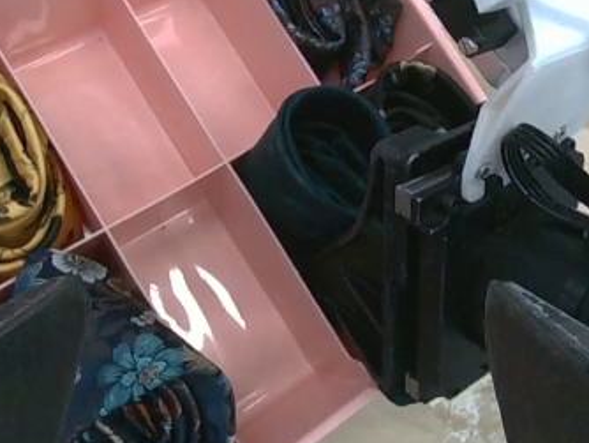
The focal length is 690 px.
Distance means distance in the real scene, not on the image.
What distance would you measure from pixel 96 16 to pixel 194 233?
0.12 meters

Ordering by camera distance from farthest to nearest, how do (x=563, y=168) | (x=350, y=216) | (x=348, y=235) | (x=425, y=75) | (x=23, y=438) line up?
(x=425, y=75), (x=350, y=216), (x=348, y=235), (x=563, y=168), (x=23, y=438)

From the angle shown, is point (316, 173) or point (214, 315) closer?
point (316, 173)

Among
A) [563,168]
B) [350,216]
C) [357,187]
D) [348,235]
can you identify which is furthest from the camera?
[357,187]

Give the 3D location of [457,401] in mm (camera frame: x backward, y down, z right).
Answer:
(-379, 98, 90)

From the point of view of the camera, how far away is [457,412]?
14.86 inches

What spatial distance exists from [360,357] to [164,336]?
7.9cm

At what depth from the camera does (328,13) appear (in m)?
0.33

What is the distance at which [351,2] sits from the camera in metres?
0.33

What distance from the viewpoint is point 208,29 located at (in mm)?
373

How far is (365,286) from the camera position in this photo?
0.855ft

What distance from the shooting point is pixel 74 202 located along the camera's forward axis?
0.30 meters

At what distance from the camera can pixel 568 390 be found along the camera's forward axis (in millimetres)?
102

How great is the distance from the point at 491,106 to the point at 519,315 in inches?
3.33

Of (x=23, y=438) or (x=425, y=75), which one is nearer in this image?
(x=23, y=438)

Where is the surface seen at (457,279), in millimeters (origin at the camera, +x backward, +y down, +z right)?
(-211, 18, 50)

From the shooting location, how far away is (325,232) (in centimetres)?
29.3

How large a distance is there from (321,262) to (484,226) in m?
0.10

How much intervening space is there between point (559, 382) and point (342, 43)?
24.9 cm

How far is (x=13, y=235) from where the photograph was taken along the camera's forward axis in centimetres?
28.2

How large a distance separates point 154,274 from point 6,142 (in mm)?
101

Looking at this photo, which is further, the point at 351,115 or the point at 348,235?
the point at 351,115

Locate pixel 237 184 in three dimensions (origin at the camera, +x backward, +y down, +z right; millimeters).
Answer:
(-302, -16, -25)
